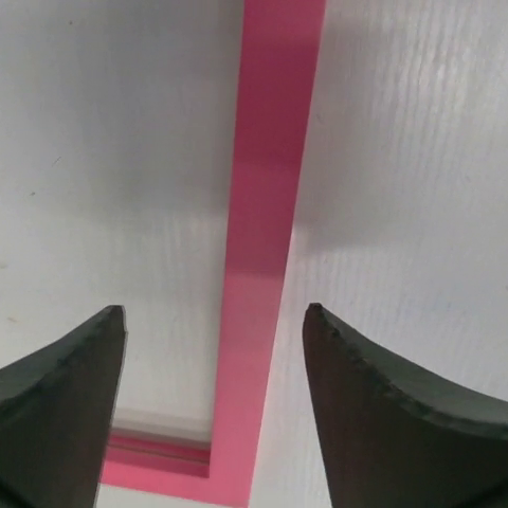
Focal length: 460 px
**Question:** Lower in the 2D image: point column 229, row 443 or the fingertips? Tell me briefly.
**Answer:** Point column 229, row 443 is lower in the 2D image.

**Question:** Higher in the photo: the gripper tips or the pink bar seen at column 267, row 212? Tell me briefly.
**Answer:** The pink bar seen at column 267, row 212 is higher in the photo.

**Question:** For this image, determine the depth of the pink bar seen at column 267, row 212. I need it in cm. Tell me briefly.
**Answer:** 14.2 centimeters, roughly.

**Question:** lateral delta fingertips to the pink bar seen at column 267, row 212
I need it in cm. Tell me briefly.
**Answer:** About 1.8 centimeters right.

